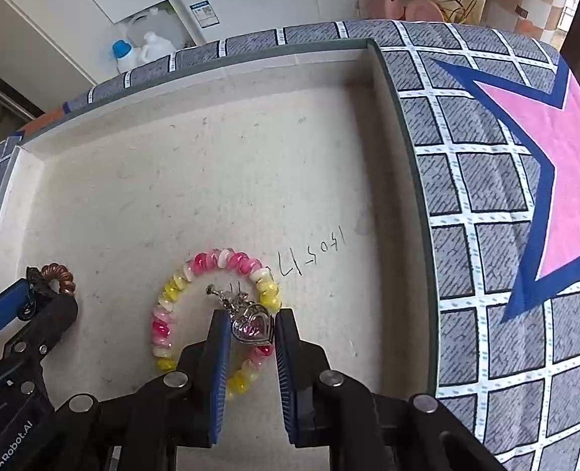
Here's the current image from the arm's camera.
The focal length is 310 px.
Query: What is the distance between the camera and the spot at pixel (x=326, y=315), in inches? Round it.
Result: It's about 5 inches away.
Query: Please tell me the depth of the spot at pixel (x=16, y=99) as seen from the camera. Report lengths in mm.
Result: Its depth is about 656 millimeters.
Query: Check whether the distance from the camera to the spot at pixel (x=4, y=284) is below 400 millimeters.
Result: Yes.
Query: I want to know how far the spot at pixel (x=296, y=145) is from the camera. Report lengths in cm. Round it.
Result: Maybe 16 centimeters.
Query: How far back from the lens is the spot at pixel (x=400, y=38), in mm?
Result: The spot at pixel (x=400, y=38) sits about 174 millimeters away.
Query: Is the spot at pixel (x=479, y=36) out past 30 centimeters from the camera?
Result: No.
